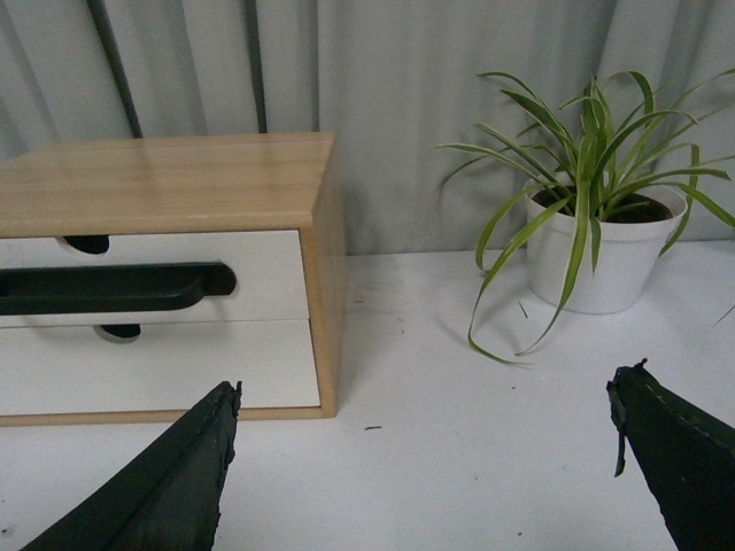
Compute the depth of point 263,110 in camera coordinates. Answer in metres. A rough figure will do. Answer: It's 0.58 metres away.
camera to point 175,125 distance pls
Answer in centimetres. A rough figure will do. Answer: Estimated at 58 centimetres.
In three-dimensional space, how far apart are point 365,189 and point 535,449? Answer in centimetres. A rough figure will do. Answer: I'd say 41 centimetres.
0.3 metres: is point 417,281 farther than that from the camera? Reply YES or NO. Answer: YES
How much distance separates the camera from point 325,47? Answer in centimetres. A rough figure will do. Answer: I'd estimate 53 centimetres.
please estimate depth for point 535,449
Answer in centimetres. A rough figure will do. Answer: Estimated at 40 centimetres.
